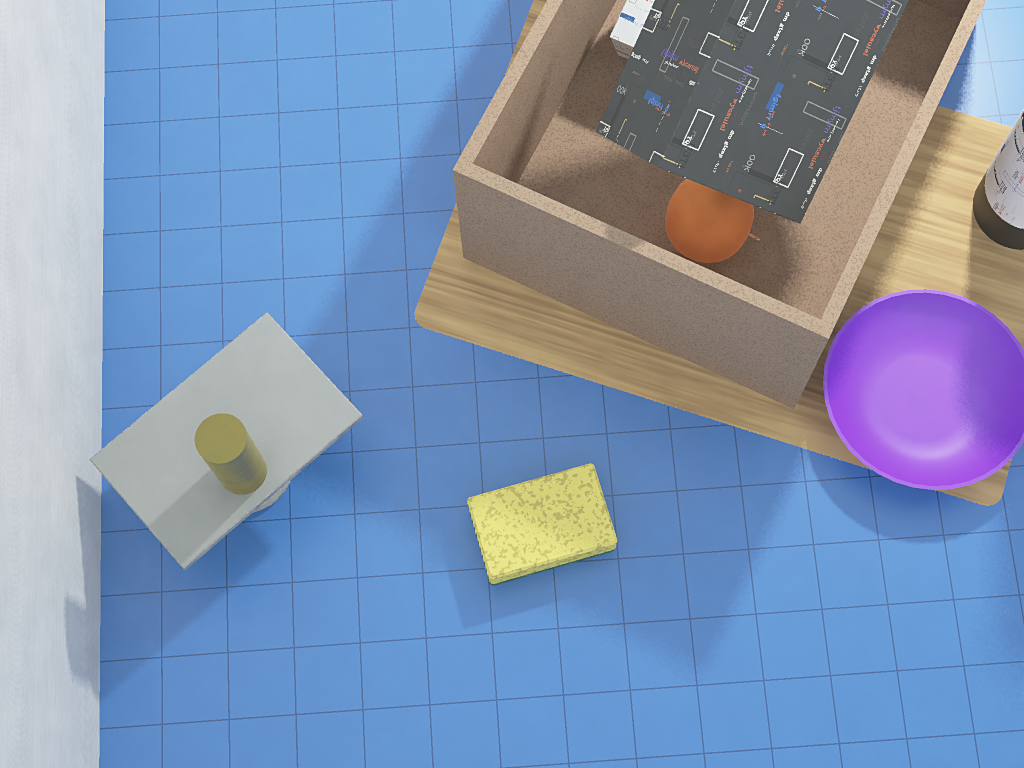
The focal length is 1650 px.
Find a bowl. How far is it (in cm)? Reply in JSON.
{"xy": [927, 389], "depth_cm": 132.9}
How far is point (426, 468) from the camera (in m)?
1.321
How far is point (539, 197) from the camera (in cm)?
120.7
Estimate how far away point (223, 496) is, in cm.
123.0
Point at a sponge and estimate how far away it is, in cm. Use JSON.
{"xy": [542, 524], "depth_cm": 127.5}
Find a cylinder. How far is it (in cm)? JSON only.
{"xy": [231, 453], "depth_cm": 114.7}
